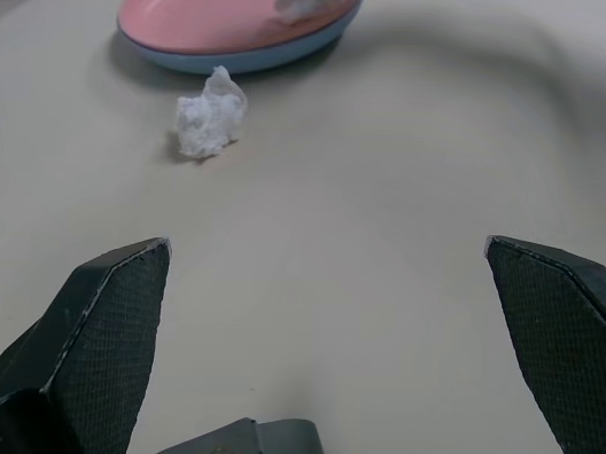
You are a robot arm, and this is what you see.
Query: Is the distance from the camera to the spot at <279, 60> greater than the distance to the spot at <235, 179>? Answer yes or no.
Result: Yes
Query: I'm wondering how far the blue plate at pixel <228, 57> is from the small white scrap at pixel <310, 0>. Measure in m. No need to be exact.
Result: 0.08
Query: In terms of distance to the camera, which is greater: the spot at <293, 366> or the spot at <279, 8>?
Result: spot at <279, 8>
Query: How far back from the lens is the small white scrap at pixel <310, 0>? Measure in m. No need to be exact.
Result: 0.32
